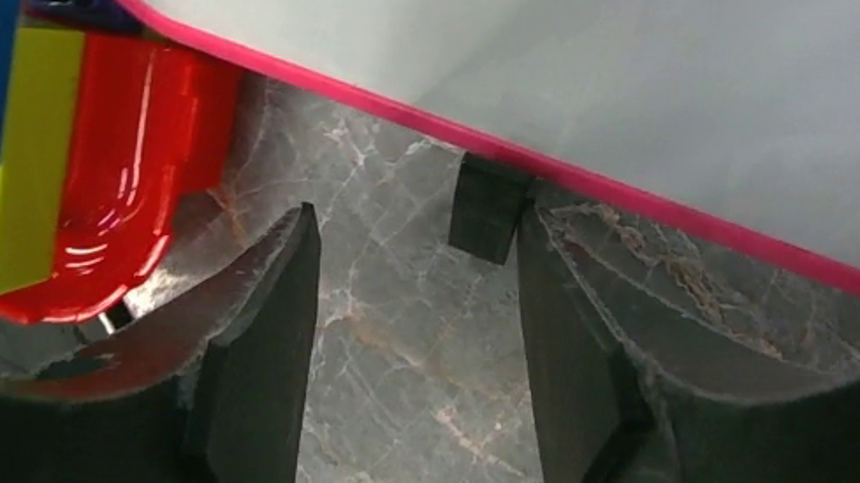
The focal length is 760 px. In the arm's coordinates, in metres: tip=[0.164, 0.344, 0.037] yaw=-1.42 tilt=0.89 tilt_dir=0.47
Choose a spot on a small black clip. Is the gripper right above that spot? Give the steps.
Small black clip: at (491, 208)
Going straight down, the gripper lands at: (443, 212)
Offset right in the image ≈ 0.011 m
Offset up in the image ≈ 0.002 m
Image right, in the arm's axes = (cos(yaw), sin(yaw)) = (cos(-1.42), sin(-1.42)) = (0.150, -0.989)
Image up, in the arm's axes = (-sin(yaw), cos(yaw)) = (0.989, 0.150)
Move = offset right · image right + offset up · image up = 0.011 · (0.150, -0.989) + 0.002 · (0.989, 0.150) = (0.004, -0.011) m
New position = tip + move = (0.164, 0.344) + (0.004, -0.011) = (0.168, 0.333) m
Distance to move = √(0.004² + (-0.011)²) = 0.012 m
Lined up (within 0.02 m)? 0.012 < 0.02, so yes
